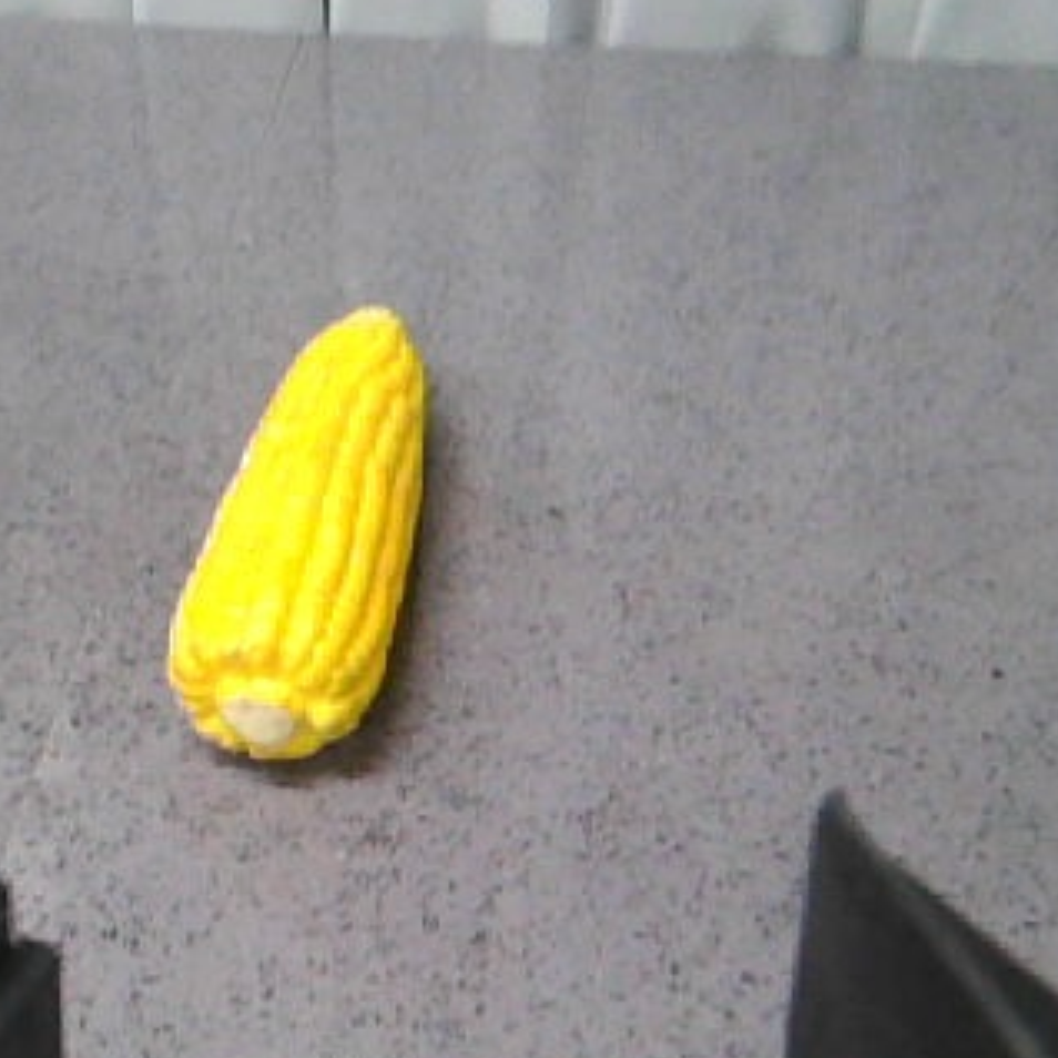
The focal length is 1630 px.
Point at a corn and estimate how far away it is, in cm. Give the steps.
Location: (297, 583)
Edge pixels: (217, 508), (408, 554)
Size in the image = sqrt((408 - 217)^2 + (554 - 508)^2) = 196 px
True size: about 4.9 cm
Distance from the camera = focal length * true size / size in the image = 1630 * 4.9 / 196 = 40.8 cm
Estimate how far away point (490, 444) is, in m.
0.503
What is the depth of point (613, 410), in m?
0.519
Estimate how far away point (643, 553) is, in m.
0.462
